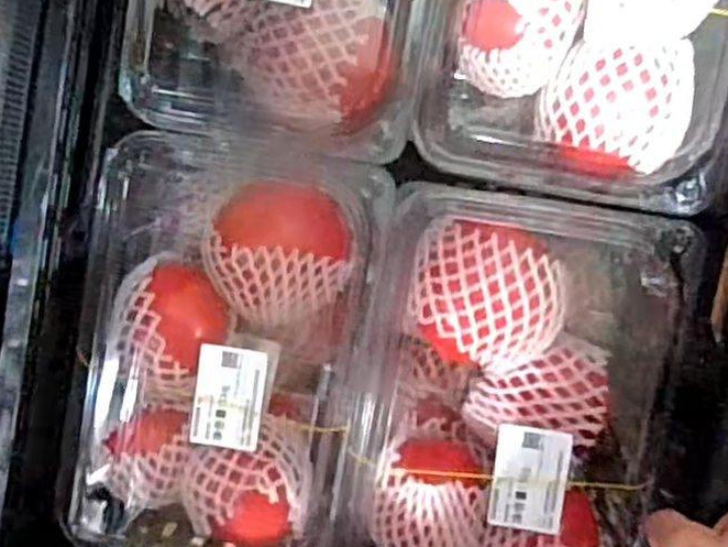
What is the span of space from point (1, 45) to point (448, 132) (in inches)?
9.70

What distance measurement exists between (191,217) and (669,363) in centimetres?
31.2

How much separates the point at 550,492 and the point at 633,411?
0.089m

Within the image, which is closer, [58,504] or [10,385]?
[10,385]

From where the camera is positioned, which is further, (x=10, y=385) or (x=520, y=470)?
(x=520, y=470)

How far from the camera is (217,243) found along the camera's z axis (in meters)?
0.465

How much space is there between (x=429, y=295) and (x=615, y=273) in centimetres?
14.8

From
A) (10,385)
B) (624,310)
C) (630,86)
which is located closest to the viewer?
(10,385)

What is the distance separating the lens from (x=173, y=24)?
0.474 m

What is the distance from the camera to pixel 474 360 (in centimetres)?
45.8

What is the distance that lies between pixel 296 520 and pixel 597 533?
0.617ft

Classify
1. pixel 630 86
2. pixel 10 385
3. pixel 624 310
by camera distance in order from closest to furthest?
1. pixel 10 385
2. pixel 630 86
3. pixel 624 310

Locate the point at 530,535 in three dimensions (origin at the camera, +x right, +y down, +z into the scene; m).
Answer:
(0.097, 0.154, 0.467)

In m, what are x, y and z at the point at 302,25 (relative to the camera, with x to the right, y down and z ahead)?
(-0.036, -0.141, 0.444)

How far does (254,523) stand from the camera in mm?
464

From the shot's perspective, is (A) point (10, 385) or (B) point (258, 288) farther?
(B) point (258, 288)

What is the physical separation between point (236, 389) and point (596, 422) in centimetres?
21.1

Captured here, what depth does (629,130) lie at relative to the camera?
1.496 ft

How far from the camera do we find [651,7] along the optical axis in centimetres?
44.4

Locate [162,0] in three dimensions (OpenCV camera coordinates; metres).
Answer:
(-0.124, -0.166, 0.465)

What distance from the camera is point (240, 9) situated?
18.02 inches

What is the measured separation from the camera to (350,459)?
1.585 ft

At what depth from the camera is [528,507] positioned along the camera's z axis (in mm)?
457
